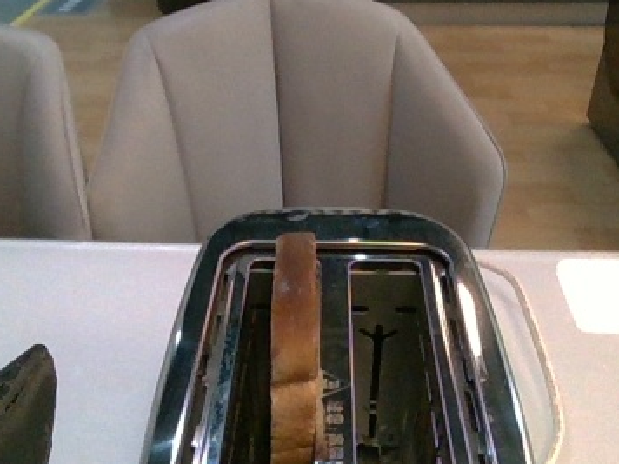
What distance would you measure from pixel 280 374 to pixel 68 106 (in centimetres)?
61.2

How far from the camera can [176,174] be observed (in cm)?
84.7

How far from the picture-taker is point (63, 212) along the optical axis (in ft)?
2.48

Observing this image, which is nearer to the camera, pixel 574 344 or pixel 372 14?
pixel 574 344

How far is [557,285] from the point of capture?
2.185ft

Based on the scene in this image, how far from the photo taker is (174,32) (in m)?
0.83

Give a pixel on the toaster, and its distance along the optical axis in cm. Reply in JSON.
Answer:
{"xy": [334, 404], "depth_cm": 28.9}

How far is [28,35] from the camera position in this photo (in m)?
0.81

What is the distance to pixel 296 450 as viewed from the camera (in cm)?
27.4

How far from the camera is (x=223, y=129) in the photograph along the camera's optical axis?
0.86 metres

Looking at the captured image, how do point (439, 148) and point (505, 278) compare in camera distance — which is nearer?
point (505, 278)

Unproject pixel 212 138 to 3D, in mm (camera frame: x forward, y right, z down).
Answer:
(861, -121, -117)

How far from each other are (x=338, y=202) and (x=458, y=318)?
585mm

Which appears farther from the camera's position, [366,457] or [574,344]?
[574,344]

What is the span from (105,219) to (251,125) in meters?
0.23

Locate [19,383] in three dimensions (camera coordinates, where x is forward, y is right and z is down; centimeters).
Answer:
(8.7, -3.7, 1.9)

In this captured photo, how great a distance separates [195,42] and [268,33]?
0.10 meters

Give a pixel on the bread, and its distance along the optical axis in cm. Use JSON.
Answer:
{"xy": [296, 360], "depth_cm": 27.3}

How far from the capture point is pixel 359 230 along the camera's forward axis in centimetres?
39.4
